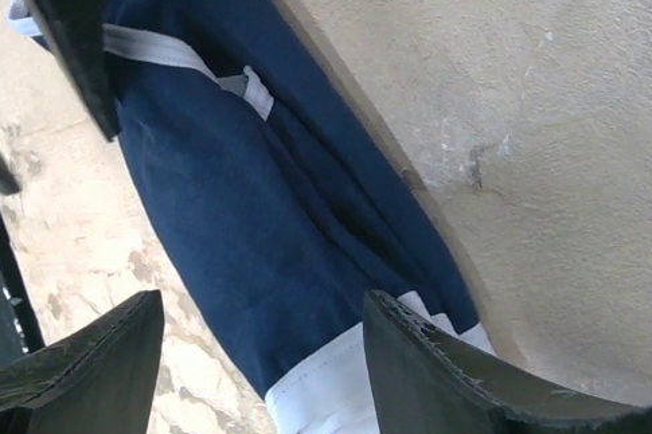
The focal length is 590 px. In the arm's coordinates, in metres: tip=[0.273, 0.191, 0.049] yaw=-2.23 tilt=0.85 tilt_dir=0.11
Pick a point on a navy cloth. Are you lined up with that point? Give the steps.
Navy cloth: at (293, 229)
Where the gripper would land, going straight down: (314, 273)
Offset right in the picture ≈ -0.006 m
Offset up in the picture ≈ 0.013 m
Picture right, in the arm's axes = (cos(yaw), sin(yaw)) = (cos(-2.23), sin(-2.23)) = (-0.612, -0.790)
Picture up, in the arm's axes = (-sin(yaw), cos(yaw)) = (0.790, -0.612)
Move = offset right * picture right + offset up * picture up = -0.006 * (-0.612, -0.790) + 0.013 * (0.790, -0.612) = (0.014, -0.003) m
New position = tip + move = (0.273, 0.191) + (0.014, -0.003) = (0.287, 0.188) m
Length of the move = sqrt(0.014^2 + (-0.003)^2) = 0.014 m
Lined up (within 0.02 m)? 0.014 < 0.02, so yes
